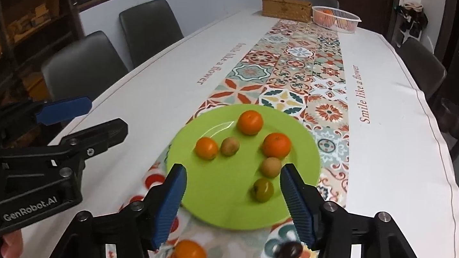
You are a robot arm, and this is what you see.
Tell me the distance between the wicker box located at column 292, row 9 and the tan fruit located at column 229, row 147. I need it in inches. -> 34.9
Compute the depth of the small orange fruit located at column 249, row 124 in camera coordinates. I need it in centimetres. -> 31.0
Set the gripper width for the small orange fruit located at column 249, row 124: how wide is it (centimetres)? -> 4.0
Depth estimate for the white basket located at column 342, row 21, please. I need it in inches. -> 30.8
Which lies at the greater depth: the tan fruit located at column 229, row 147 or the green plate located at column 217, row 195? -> tan fruit
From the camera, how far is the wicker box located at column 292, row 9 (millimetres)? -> 881
